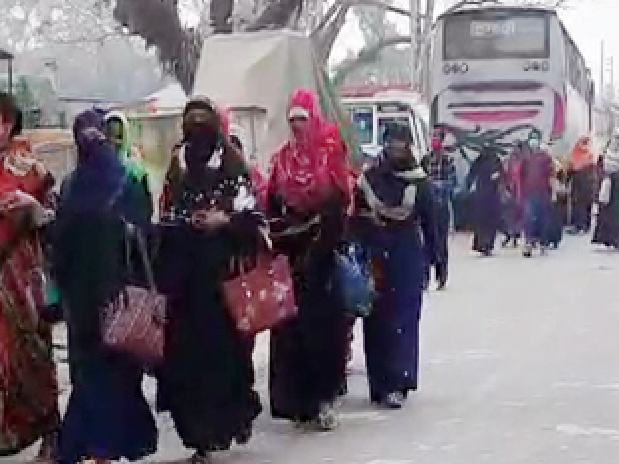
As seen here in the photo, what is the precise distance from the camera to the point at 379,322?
9.48 m

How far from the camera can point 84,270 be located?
24.4 ft

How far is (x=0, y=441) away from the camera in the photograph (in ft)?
24.6

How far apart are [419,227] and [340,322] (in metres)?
1.08

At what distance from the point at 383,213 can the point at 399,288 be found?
42 centimetres

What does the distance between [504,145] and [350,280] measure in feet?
64.5

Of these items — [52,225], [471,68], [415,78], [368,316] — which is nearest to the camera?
[52,225]

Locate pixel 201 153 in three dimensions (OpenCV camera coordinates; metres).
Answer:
(-0.49, -0.35, 7.88)

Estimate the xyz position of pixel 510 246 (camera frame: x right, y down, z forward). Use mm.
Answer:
(2796, 206, 24035)

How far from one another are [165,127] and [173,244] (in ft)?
37.3

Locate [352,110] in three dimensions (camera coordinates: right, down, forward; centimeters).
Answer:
(67, -192, 2742)

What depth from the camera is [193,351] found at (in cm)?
784

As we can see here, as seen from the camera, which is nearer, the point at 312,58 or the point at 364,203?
the point at 364,203

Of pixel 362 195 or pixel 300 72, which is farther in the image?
pixel 300 72

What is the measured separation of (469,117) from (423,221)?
19.7 meters

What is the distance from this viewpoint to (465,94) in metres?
29.4

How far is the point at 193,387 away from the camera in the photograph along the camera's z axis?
25.7 feet

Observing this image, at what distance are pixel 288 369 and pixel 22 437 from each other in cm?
171

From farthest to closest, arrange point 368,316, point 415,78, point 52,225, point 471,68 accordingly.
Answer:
point 415,78, point 471,68, point 368,316, point 52,225

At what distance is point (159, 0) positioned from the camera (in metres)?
24.3

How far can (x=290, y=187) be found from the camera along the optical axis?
8.51m

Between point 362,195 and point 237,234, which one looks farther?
point 362,195

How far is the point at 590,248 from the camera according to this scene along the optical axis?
23.6 meters
